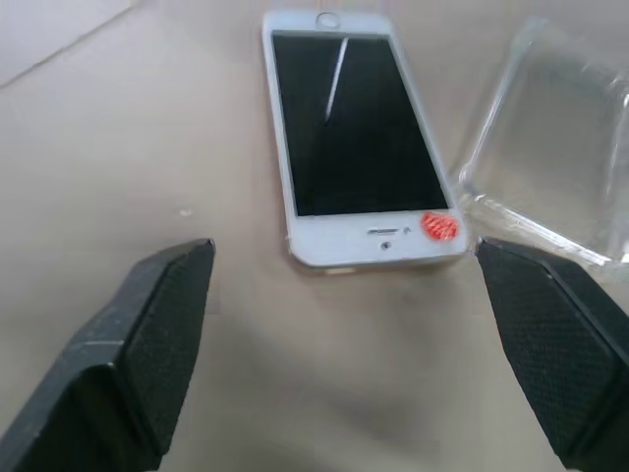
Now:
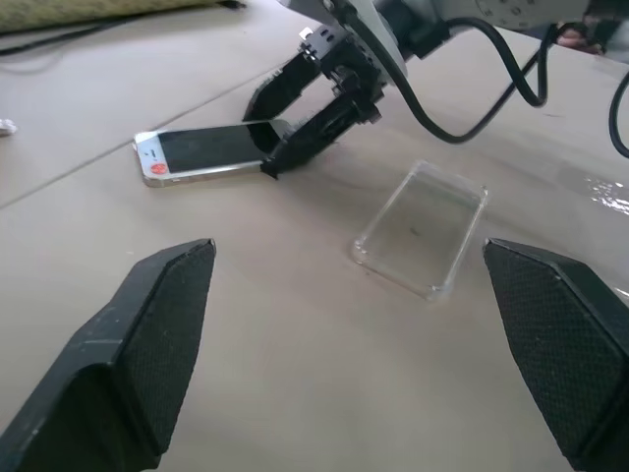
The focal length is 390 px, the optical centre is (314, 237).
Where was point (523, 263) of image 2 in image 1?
on the gripper
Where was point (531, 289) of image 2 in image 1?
on the gripper
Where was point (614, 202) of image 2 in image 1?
out of view
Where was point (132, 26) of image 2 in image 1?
out of view
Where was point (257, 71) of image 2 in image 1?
out of view
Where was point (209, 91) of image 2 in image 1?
out of view
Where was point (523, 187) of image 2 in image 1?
out of view
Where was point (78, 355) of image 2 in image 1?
on the gripper
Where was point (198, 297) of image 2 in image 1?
on the gripper
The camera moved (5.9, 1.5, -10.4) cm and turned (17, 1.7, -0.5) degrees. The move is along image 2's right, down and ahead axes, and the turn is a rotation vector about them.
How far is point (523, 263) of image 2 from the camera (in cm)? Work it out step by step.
In image 1: it moves with the camera, so can't triangulate
Estimated depth ≈ 8.2 cm
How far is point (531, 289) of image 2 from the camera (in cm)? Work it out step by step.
In image 1: it moves with the camera, so can't triangulate
Estimated depth ≈ 7.9 cm
